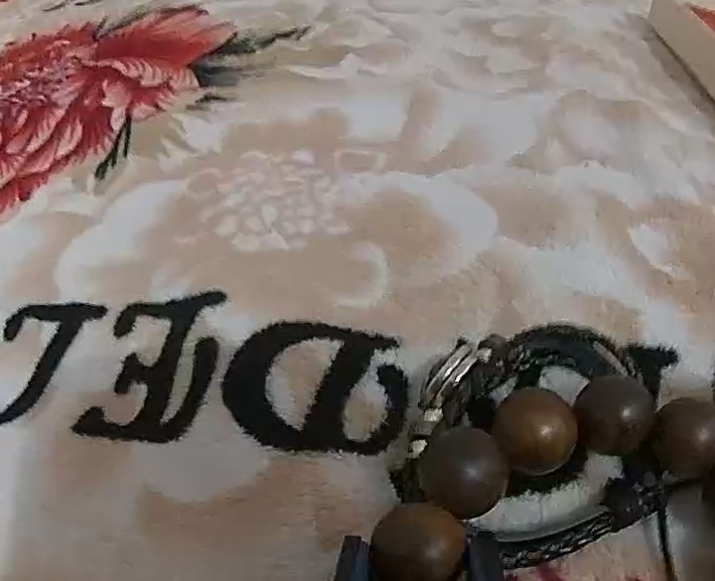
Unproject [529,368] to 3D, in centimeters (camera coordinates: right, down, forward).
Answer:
(4.4, 1.9, 15.6)

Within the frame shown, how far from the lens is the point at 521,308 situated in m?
0.179

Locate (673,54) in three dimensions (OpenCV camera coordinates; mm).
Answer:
(200, -165, 354)

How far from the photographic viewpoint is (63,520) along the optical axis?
132 mm

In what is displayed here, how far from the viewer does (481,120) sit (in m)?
0.264

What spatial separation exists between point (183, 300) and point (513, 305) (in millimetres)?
99

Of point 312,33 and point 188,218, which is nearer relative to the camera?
point 188,218

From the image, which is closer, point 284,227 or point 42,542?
point 42,542

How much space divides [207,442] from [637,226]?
0.535ft

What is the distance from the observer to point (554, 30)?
361 millimetres

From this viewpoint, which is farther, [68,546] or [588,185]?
[588,185]

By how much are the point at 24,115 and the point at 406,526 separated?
30.5 cm

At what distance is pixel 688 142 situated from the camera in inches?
10.16

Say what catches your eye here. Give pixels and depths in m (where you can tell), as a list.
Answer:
- floral plush blanket (215, 245): 0.204 m
- brown wooden bead bracelet (577, 506)

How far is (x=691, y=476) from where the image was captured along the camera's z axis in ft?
0.424

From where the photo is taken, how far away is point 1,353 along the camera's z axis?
174 mm

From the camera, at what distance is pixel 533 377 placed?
0.156 metres

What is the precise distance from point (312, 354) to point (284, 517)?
0.049m
